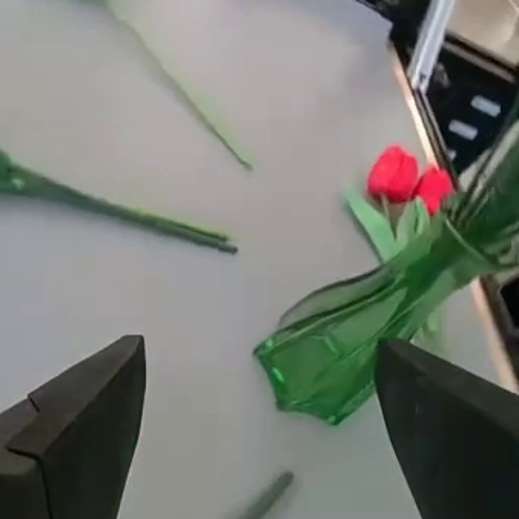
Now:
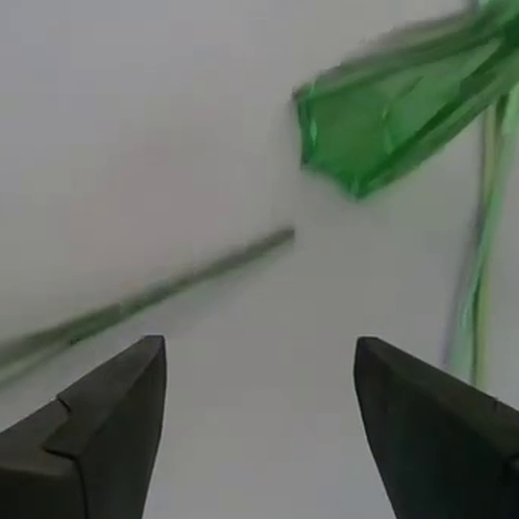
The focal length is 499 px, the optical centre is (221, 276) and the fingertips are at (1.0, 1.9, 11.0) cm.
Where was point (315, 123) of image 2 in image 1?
[277, 368]
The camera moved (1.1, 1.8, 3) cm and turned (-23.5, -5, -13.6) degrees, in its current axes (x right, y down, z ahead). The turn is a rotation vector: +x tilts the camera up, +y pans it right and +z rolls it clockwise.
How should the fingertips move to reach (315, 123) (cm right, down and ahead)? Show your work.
Same point in image 1: (277, 368)
Lens distortion: small
With the camera's turn undone = (277, 368) rotated by (23.5, 5, 13.6) degrees = (323, 178)
Parallax in y = 178 − 123 = 55 px
Pixels from centre = 178 − 276 = -98 px
Depth = (focal length × move down − pixels from centre × move ahead) / parallax = (499 × 1.8 − (-98) × 3) / 55 = (898.2 − (-294)) / 55 = 1192.2 / 55 = 21.7 cm
Right of the camera = (x − centre x) × depth / focal length = (315 − 221) × 21.7 / 499 = 4.1 cm
Down from the camera = (y − centre y) × depth / focal length = (123 − 276) × 21.7 / 499 = -6.7 cm
Offset = (right, down, depth) − fingertips = (4.1, -6.7, 21.7) − (1.0, 1.9, 11.0) = (3.1, -8.6, 10.7) cm
Between the fingers? no
